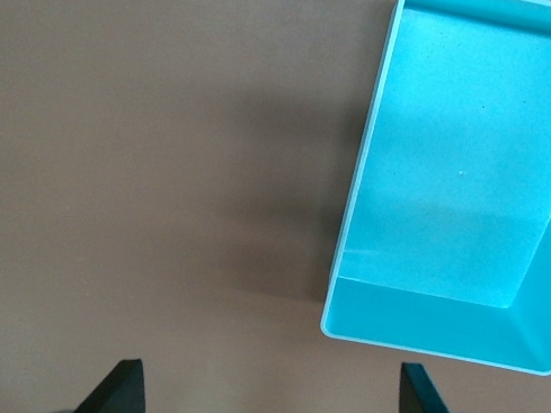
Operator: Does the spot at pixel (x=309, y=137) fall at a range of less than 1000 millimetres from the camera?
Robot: yes
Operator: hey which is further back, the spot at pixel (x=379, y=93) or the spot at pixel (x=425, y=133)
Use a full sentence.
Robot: For the spot at pixel (x=379, y=93) versus the spot at pixel (x=425, y=133), the deeper object is the spot at pixel (x=425, y=133).
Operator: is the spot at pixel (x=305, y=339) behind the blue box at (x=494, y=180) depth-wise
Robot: yes
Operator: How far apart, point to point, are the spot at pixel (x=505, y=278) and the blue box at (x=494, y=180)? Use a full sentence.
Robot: The distance from the spot at pixel (x=505, y=278) to the blue box at (x=494, y=180) is 123 millimetres.
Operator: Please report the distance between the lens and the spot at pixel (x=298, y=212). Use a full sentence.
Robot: The distance between the lens and the spot at pixel (x=298, y=212) is 489 millimetres.
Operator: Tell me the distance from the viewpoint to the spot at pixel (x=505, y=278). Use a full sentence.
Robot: Seen from the camera, the spot at pixel (x=505, y=278) lies at a depth of 488 millimetres.
